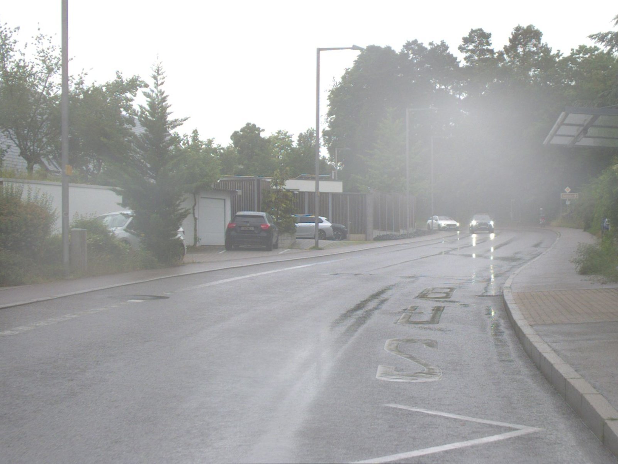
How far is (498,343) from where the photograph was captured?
15.4 m

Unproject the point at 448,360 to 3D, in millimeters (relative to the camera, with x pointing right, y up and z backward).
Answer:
(1422, -1301, -13493)

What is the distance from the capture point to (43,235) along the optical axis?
89.2 feet

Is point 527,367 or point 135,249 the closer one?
point 527,367

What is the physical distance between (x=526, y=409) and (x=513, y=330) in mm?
6719

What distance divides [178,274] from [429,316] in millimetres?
11484

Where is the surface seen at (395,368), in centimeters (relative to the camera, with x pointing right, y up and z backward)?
(84, -132, -1287)

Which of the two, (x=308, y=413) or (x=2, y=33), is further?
(x=2, y=33)

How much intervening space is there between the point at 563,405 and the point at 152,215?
2465 cm

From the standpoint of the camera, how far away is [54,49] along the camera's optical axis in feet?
154

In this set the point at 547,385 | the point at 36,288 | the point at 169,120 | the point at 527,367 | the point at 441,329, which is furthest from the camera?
the point at 169,120

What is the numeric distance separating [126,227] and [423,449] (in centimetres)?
2356

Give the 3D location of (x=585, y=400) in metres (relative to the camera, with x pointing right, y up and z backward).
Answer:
(2.08, -1.26, -9.92)

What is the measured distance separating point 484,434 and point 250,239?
4057 cm

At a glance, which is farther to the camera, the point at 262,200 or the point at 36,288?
the point at 262,200

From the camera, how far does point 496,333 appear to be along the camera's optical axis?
16464 millimetres

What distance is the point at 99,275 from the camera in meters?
28.8

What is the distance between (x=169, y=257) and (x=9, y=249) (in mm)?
7976

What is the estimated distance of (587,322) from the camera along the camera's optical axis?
51.8 ft

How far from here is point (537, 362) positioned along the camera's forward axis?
1352cm

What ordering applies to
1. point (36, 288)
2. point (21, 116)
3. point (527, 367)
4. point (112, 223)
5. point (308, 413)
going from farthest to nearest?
1. point (21, 116)
2. point (112, 223)
3. point (36, 288)
4. point (527, 367)
5. point (308, 413)

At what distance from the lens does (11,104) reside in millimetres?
46925

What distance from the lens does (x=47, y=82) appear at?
44.9m
